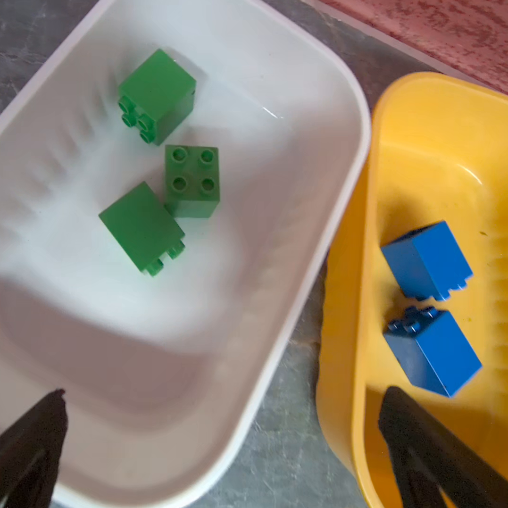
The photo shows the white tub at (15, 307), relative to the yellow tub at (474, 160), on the left.
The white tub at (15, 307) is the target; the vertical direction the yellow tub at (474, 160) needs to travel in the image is down.
